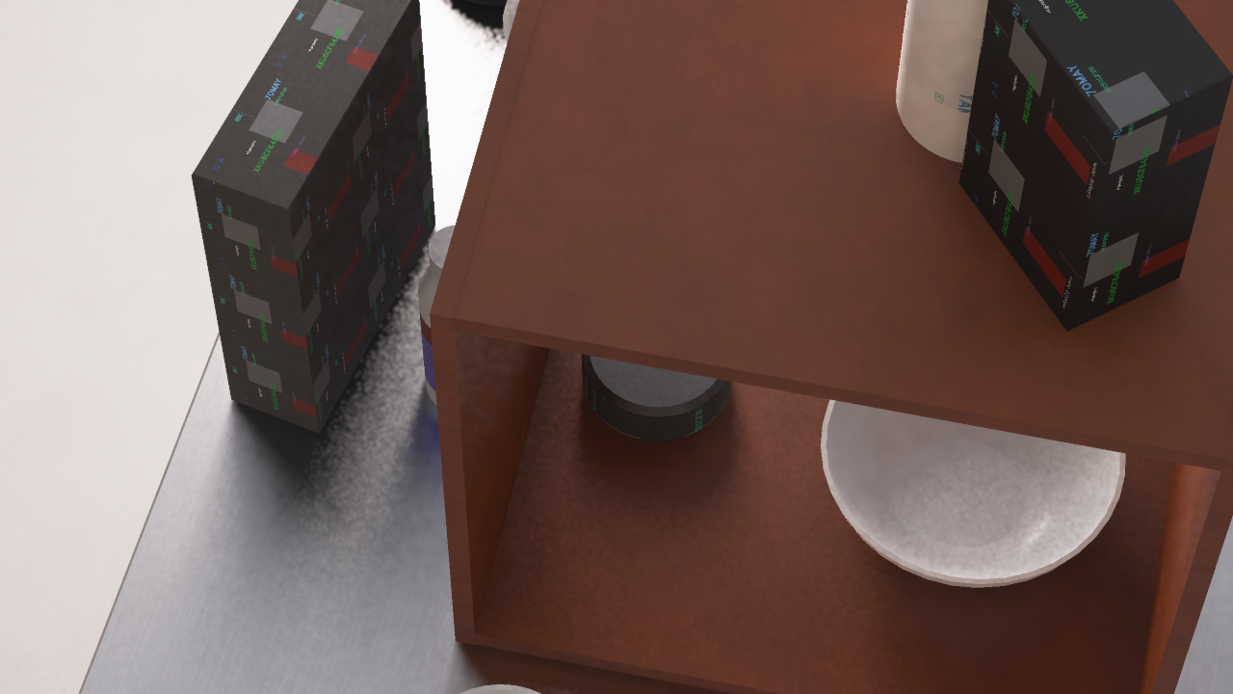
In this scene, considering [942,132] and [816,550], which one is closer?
[942,132]

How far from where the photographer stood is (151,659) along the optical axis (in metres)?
1.823

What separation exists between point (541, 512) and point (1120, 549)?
0.320 meters

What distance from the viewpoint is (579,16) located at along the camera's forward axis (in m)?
1.642

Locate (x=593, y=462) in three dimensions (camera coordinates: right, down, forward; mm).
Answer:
(-13, 64, 1878)

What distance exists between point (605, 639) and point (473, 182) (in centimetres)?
33.6

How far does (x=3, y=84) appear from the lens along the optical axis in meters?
2.773

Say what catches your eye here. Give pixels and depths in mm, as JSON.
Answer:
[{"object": "box", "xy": [317, 201], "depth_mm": 1749}]

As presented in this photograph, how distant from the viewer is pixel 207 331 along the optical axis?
264.6 centimetres

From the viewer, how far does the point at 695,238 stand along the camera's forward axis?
157.3 centimetres

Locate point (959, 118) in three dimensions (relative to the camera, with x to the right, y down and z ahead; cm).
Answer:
(16.1, -10.7, 156.8)

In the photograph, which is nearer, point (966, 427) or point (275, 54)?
point (275, 54)

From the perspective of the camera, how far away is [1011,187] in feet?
5.031

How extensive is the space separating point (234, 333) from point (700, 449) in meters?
0.268

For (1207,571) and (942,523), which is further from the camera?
(942,523)

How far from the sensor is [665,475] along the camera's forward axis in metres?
1.873

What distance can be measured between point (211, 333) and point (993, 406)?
48.16 inches

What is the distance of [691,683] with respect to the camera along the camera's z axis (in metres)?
1.815
